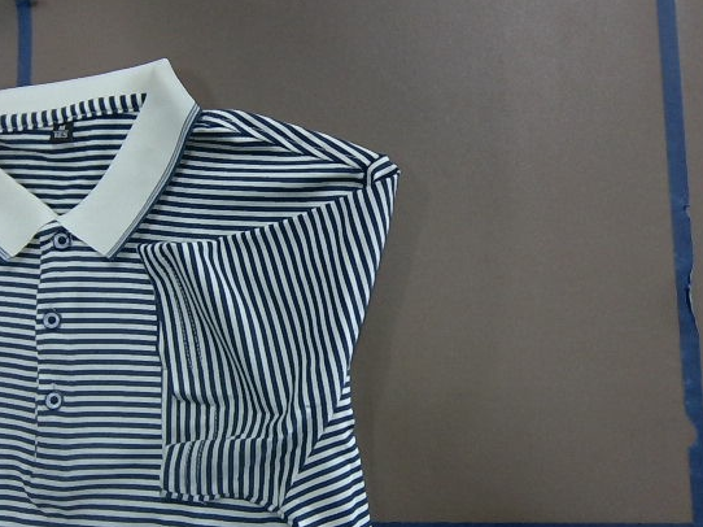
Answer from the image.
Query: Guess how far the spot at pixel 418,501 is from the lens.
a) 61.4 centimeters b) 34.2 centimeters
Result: b) 34.2 centimeters
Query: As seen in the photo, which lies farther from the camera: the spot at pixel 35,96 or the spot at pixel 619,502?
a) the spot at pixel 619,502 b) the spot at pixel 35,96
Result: b) the spot at pixel 35,96
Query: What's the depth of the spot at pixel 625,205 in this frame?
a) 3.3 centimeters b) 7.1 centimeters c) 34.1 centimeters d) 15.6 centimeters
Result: c) 34.1 centimeters
